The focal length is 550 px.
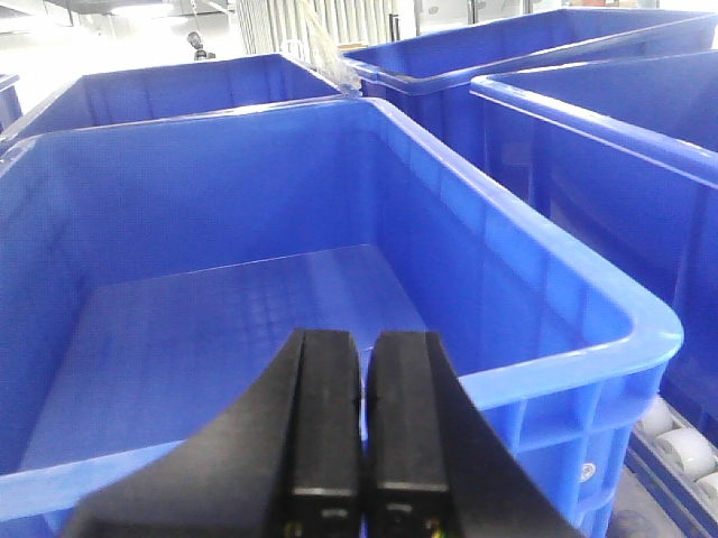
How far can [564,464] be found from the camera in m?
0.193

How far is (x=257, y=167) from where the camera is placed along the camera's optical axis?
1.771 ft

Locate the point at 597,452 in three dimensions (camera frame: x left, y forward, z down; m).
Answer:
(-0.092, 0.204, 0.076)

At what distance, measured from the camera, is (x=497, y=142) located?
57.2cm

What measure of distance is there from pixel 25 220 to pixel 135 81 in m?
0.516

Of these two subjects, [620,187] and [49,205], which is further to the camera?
[49,205]

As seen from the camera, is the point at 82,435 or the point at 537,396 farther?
the point at 82,435

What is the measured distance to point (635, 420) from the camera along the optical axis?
0.626 feet

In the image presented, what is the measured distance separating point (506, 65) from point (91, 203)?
18.85 inches

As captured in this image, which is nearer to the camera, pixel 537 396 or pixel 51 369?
pixel 537 396

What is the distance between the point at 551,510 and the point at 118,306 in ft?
1.673

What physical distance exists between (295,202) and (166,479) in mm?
499

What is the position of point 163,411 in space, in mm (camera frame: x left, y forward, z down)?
(129, 394, 119)

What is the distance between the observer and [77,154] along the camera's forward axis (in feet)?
1.628

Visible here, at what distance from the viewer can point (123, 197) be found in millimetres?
522

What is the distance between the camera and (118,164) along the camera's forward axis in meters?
0.510

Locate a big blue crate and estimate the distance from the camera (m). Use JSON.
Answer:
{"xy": [224, 304], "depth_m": 0.512}

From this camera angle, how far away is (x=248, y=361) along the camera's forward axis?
435mm
